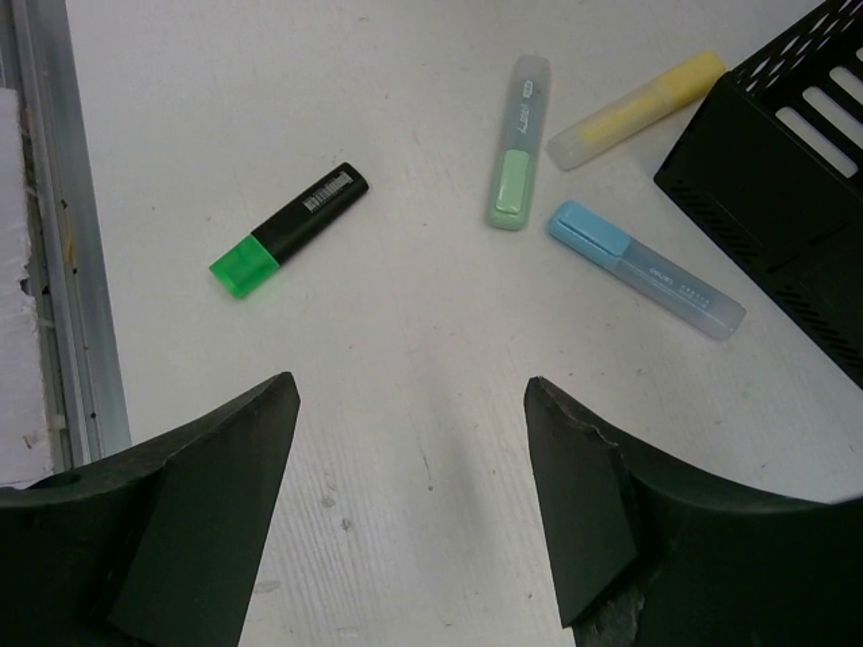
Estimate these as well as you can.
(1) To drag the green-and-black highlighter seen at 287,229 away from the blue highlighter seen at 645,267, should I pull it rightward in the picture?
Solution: no
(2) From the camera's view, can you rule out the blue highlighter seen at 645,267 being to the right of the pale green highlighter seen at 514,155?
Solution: no
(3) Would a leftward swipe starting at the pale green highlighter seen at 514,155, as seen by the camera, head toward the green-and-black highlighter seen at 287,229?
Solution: yes
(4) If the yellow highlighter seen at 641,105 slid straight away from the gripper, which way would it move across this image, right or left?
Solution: right
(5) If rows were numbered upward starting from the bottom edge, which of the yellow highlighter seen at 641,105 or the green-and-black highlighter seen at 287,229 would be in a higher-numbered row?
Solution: the yellow highlighter
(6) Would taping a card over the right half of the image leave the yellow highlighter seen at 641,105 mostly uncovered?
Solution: no
